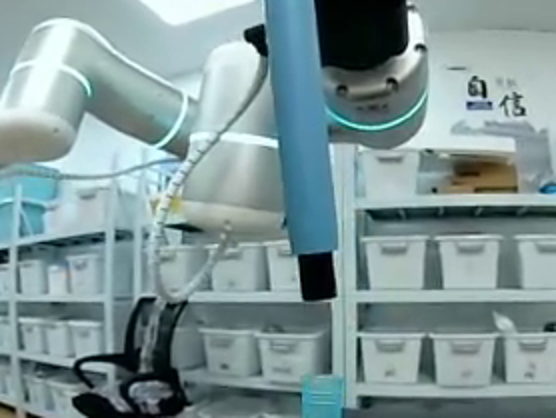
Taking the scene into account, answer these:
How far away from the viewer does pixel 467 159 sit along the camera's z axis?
193.7 centimetres

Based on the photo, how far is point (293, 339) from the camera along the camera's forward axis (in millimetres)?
1789

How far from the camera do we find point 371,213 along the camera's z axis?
203.8cm

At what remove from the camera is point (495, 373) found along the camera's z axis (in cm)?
160.5

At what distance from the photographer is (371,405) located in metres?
1.874

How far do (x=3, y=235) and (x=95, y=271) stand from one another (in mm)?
1339

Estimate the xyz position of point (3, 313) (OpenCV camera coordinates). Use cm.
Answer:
(-248.4, 76.9, 311.1)

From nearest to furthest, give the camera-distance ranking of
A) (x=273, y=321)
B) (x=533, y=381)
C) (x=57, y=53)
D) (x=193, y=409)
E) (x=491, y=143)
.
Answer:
(x=57, y=53) → (x=533, y=381) → (x=491, y=143) → (x=193, y=409) → (x=273, y=321)

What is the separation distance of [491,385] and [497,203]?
788 mm

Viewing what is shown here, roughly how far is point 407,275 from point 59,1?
100.08 inches

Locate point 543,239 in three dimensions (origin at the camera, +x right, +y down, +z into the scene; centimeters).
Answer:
(110.5, 8.1, 152.5)

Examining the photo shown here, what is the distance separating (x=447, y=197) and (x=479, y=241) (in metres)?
0.236

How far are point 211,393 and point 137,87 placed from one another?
2145 mm

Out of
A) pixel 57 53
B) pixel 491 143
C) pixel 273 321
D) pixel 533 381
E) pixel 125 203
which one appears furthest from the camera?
pixel 125 203

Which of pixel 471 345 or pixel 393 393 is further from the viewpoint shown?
pixel 393 393

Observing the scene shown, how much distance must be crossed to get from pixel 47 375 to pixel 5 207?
55.91 inches

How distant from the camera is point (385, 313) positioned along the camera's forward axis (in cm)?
210.4

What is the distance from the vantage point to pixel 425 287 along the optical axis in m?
1.791

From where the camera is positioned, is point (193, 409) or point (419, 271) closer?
point (419, 271)

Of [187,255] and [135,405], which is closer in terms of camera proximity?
[135,405]

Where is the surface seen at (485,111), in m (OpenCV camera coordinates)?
(1.182, -0.628, 2.238)

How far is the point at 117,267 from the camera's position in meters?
2.441

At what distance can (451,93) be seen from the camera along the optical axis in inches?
91.97
